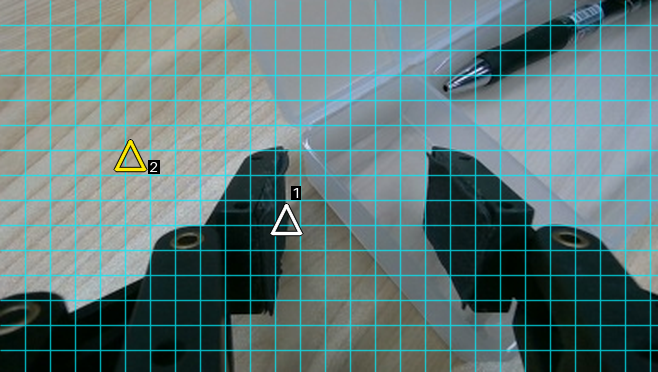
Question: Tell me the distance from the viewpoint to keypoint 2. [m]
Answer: 0.12 metres or so.

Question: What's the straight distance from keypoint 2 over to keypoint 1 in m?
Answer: roughly 0.06 metres

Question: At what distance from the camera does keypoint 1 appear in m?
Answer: 0.10 metres.

